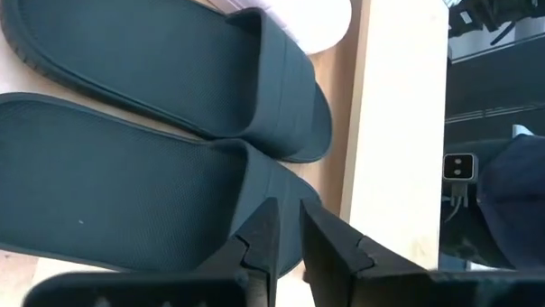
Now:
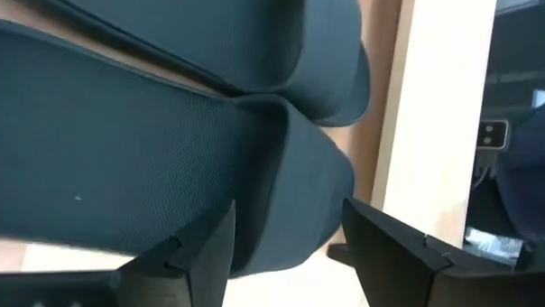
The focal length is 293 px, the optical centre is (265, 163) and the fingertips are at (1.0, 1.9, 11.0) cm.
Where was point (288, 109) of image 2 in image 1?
[247, 149]
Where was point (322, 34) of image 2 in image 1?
[276, 92]
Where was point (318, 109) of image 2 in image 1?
[280, 150]
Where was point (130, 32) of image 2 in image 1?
[124, 95]
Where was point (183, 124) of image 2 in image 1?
[167, 164]
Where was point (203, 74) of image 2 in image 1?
[184, 124]
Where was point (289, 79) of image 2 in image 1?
[248, 126]
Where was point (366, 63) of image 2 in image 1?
[329, 113]
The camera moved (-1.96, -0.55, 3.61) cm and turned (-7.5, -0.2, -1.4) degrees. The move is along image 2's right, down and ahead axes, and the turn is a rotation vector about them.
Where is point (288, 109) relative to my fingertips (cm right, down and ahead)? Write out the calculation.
Same point in image 1: (247, 149)
Lens distortion: small
With the camera's turn undone = (247, 149) rotated by (7.5, 0.2, 1.4) degrees = (249, 110)
Parallax in x = 249 - 288 = -39 px
Pixels from centre = 249 - 265 = -16 px
Depth = (focal length · move right - pixels from centre · move ahead) / parallax = (293 · (-1.96) - (-16) · 3.61) / (-39) = (-574.28 - (-57.76)) / (-39) = -516.52 / (-39) = 13.2 cm
Right of the camera = (x - centre x) · depth / focal length = (288 - 265) · 13.2 / 293 = 1.0 cm
Down from the camera = (y - centre y) · depth / focal length = (109 - 163) · 13.2 / 293 = -2.4 cm
From the fingertips = (right, down, depth) - fingertips = (1.0, -2.4, 13.2) - (1.0, 1.9, 11.0) = (0.0, -4.3, 2.2) cm
Between the fingers? no
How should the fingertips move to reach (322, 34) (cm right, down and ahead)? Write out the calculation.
Same point in image 1: (276, 92)
Lens distortion: small
With the camera's turn undone = (276, 92) rotated by (7.5, 0.2, 1.4) degrees = (280, 50)
Parallax in x = 280 - 322 = -42 px
Pixels from centre = 280 - 265 = 15 px
Depth = (focal length · move right - pixels from centre · move ahead) / parallax = (293 · (-1.96) - 15 · 3.61) / (-42) = (-574.28 - 54.15) / (-42) = -628.43 / (-42) = 15.0 cm
Right of the camera = (x - centre x) · depth / focal length = (322 - 265) · 15.0 / 293 = 2.9 cm
Down from the camera = (y - centre y) · depth / focal length = (34 - 163) · 15.0 / 293 = -6.6 cm
From the fingertips = (right, down, depth) - fingertips = (2.9, -6.6, 15.0) - (1.0, 1.9, 11.0) = (1.9, -8.5, 4.0) cm
Between the fingers? no
